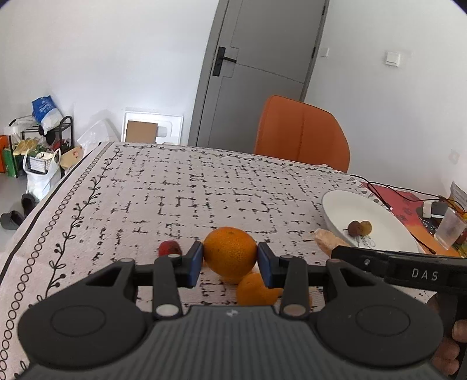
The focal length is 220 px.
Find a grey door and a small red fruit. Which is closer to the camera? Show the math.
Grey door: pixel (262, 67), depth ≈ 145.9 cm
Small red fruit: pixel (169, 248), depth ≈ 19.9 cm
Compare the depths: 19.9 < 145.9
Closer to the camera: small red fruit
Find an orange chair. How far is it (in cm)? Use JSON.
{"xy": [301, 134], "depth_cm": 83.5}
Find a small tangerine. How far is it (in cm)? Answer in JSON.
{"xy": [254, 291], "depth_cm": 16.4}
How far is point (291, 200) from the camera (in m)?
0.370
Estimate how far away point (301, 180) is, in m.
0.453
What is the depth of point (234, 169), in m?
0.433
